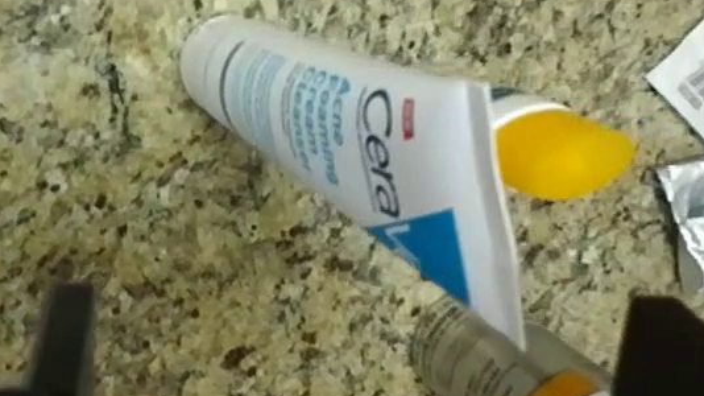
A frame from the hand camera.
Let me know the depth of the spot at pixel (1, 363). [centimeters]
Around 36.6 centimeters.
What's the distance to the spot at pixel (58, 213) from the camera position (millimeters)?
Around 357 millimeters.
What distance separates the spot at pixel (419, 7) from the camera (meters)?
Around 0.394 meters.
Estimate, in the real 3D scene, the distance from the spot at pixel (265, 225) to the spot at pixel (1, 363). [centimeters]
Around 12.0 centimeters.
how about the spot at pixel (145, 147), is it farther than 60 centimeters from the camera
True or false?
False.
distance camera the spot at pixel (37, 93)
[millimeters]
Around 340 millimeters.
